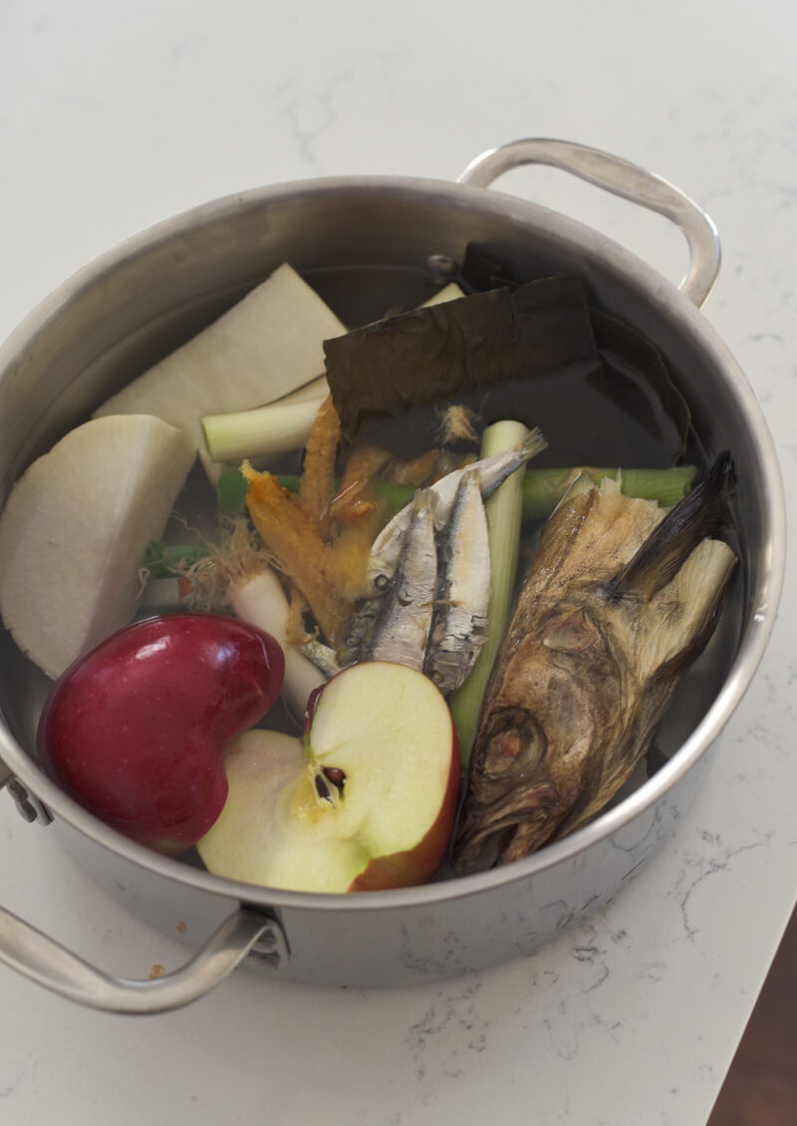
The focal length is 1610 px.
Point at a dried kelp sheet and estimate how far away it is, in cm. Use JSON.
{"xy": [459, 349], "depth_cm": 54.8}
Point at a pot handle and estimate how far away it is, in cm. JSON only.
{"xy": [622, 187], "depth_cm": 52.9}
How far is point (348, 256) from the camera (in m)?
0.567
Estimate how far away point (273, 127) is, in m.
0.649
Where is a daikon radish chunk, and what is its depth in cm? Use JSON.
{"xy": [236, 360], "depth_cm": 55.5}
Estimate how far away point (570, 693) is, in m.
0.465
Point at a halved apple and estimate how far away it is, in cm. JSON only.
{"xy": [344, 789], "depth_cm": 45.3}
